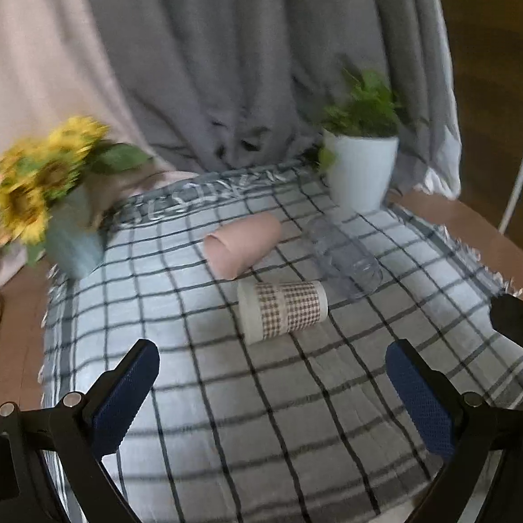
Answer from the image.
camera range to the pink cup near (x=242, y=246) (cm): 37
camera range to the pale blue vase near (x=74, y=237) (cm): 37
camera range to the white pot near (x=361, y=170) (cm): 44
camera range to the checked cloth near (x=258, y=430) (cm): 24
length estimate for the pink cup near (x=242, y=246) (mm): 126
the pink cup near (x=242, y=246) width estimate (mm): 68
